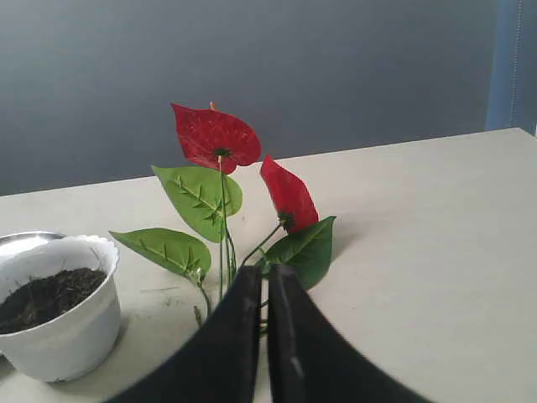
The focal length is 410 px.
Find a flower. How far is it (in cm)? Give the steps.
Pixel: (221, 138)
Endpoints: (175, 126), (260, 155)
Span in the image = sqrt((260 - 175)**2 + (155 - 126)**2) = 90 px
Real span ~ 10.0 cm
Depth = focal length * real span / span in the image = 410 * 10.0 / 90 = 45.6 cm
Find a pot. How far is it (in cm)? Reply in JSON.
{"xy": [59, 323], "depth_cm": 30.8}
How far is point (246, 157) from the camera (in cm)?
47.5
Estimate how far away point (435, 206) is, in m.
0.503
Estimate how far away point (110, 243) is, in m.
0.379
